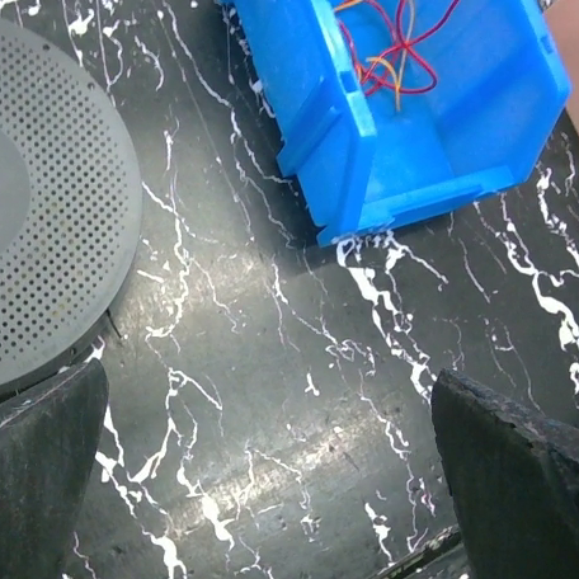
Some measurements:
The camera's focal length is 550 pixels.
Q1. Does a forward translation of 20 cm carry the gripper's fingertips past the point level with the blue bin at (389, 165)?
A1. No.

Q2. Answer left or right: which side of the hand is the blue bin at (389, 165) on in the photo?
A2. right

